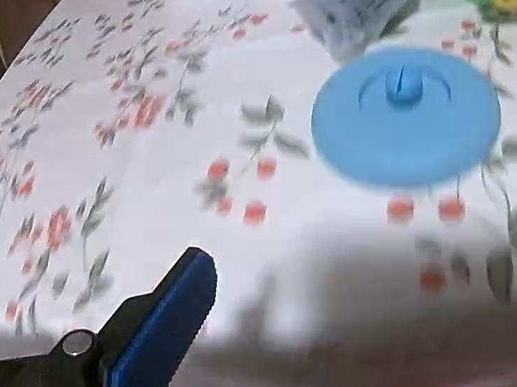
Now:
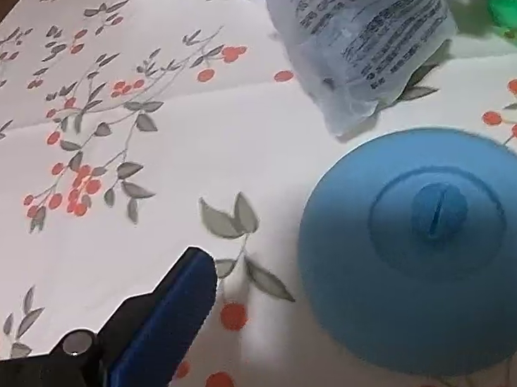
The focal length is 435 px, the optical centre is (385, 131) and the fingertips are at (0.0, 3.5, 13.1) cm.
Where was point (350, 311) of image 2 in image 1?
[346, 151]
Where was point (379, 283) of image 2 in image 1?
[365, 130]
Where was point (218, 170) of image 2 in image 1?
[252, 87]
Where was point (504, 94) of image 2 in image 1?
[458, 30]
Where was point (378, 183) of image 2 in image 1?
[364, 77]
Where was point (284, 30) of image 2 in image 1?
out of view
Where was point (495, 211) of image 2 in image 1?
[444, 87]
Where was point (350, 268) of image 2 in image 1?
[346, 124]
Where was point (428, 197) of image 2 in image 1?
[395, 75]
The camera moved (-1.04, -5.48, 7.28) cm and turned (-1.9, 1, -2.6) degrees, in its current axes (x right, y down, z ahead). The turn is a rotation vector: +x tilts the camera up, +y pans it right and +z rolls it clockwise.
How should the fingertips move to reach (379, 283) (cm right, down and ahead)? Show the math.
In image 1: (365, 130)
Lens distortion: small
With the camera's turn undone = (365, 130) rotated by (1.9, -1, 2.6) degrees = (358, 114)
Parallax in y = 114 - 283 = -169 px
Pixels from centre = 114 - 131 = -17 px
Depth = (focal length * move down - pixels from centre * move ahead) / parallax = (435 * (-5.48) - (-17) * 7.28) / (-169) = (-2383.8 - (-123.76)) / (-169) = -2260.04 / (-169) = 13.4 cm
Right of the camera: about -0.2 cm
Down from the camera: about 4.9 cm
From the fingertips = (right, down, depth) - fingertips = (-0.2, 4.9, 13.4) - (0.0, 3.5, 13.1) = (-0.2, 1.4, 0.3) cm
Would the fingertips close on that exact spot? maybe
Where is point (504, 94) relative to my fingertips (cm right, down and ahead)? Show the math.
In image 1: (458, 30)
Lens distortion: small
With the camera's turn undone = (458, 30) rotated by (1.9, -1, 2.6) degrees = (456, 18)
Parallax in y = 18 - 94 = -76 px
Pixels from centre = 18 - 131 = -113 px
Depth = (focal length * move down - pixels from centre * move ahead) / parallax = (435 * (-5.48) - (-113) * 7.28) / (-76) = (-2383.8 - (-822.64)) / (-76) = -1561.16 / (-76) = 20.5 cm
Right of the camera: about 5.8 cm
Down from the camera: about -1.8 cm
From the fingertips = (right, down, depth) - fingertips = (5.8, -1.8, 20.5) - (0.0, 3.5, 13.1) = (5.8, -5.3, 7.4) cm
Would the fingertips close on that exact spot? no
